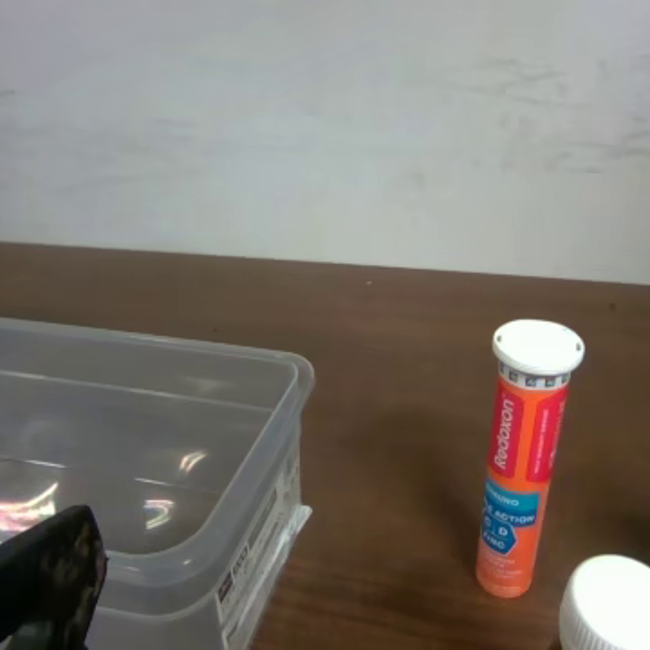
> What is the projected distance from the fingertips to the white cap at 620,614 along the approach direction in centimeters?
About 3.3 cm, forward only.
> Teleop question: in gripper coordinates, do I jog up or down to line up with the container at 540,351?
Go down.
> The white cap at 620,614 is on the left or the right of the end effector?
That's right.
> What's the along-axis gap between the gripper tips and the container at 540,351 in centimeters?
That'd be 12.3 cm.
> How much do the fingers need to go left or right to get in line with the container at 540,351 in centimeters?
5.7 cm to the right, more or less.
